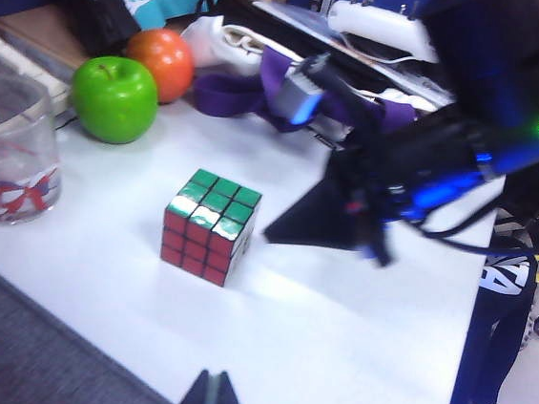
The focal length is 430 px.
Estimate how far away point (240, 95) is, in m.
0.48
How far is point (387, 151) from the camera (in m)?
0.27
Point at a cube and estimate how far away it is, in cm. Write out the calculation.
Pixel: (208, 219)
Edge pixels: (187, 271), (228, 180)
Apparent size = √((228 − 187)² + (271 − 180)²) = 100 px
True size ≈ 7.8 cm
Depth = focal length × true size / apparent size = 430 × 7.8 / 100 = 33.5 cm
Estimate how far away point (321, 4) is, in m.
0.73
